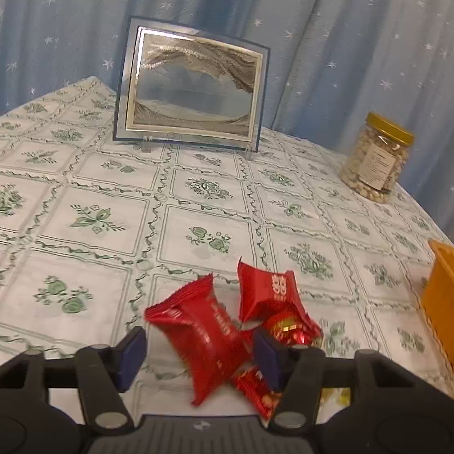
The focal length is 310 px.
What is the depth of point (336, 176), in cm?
50.0
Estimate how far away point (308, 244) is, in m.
0.304
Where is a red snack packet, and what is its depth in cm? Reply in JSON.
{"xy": [196, 324], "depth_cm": 15.4}
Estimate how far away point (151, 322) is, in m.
0.158
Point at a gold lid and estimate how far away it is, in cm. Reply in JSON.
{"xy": [383, 124], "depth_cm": 40.0}
